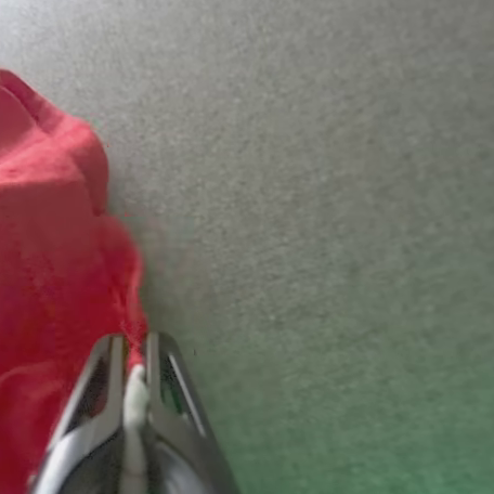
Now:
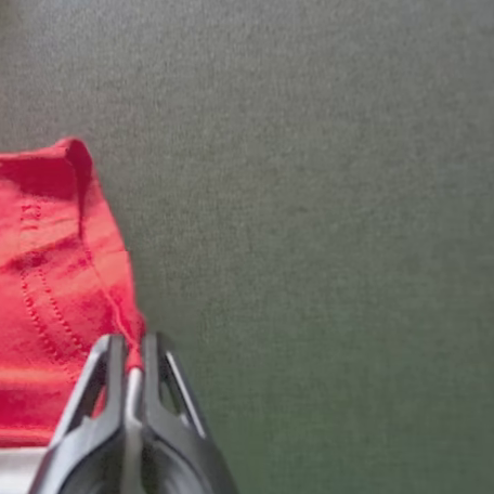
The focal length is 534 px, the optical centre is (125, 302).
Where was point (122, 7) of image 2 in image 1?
out of view
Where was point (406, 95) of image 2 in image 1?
out of view
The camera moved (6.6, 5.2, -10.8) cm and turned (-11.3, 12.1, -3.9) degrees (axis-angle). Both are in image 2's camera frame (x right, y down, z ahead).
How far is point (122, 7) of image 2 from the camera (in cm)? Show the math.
Same point in image 1: out of view, so can't triangulate
Estimated depth ≈ 22.1 cm
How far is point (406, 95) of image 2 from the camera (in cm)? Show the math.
Same point in image 1: out of view, so can't triangulate
Estimated depth ≈ 18.2 cm
